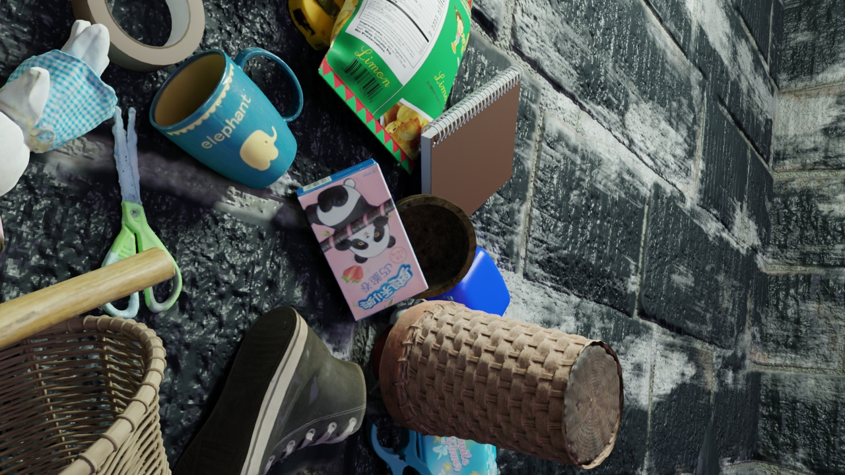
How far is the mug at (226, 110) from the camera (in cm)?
51.9
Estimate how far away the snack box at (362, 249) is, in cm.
63.5
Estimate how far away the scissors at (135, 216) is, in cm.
49.4
